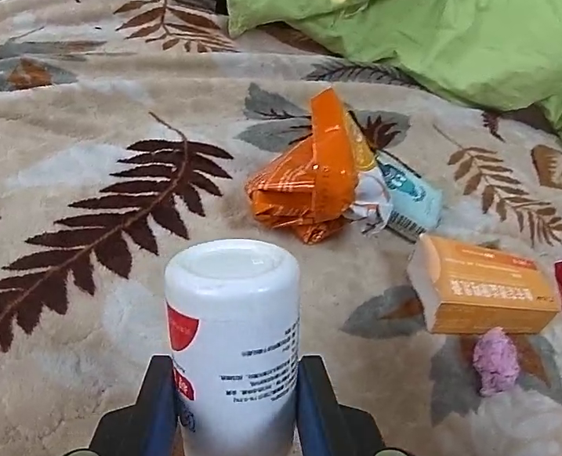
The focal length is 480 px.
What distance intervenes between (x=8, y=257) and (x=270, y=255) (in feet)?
0.47

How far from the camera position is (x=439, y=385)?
0.23 m

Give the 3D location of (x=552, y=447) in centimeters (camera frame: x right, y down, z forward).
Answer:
(15.2, 11.8, 21.6)

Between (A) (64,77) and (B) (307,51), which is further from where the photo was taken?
(B) (307,51)

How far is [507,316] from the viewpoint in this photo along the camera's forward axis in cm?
26.2

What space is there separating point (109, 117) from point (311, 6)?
0.29 meters

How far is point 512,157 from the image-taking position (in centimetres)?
49.6

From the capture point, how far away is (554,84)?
0.57 meters

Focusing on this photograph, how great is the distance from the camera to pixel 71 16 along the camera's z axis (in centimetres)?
38.1

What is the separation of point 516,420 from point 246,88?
30.2cm

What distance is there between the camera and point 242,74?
39.5 centimetres

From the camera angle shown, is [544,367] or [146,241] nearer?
[146,241]

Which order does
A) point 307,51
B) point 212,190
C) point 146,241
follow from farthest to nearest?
point 307,51, point 212,190, point 146,241

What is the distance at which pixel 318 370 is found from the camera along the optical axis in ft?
0.37

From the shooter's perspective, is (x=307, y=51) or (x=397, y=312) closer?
(x=397, y=312)

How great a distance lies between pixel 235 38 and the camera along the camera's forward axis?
0.45 metres

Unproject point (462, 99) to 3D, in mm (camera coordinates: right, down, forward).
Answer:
(230, -162, 564)

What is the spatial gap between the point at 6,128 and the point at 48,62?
3.76 inches

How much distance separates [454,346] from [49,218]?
0.732 ft

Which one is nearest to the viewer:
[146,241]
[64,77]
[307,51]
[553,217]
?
[146,241]

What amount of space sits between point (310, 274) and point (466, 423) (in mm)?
113

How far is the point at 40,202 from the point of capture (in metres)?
0.22

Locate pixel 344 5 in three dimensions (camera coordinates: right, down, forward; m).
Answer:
(0.074, -0.247, 0.493)
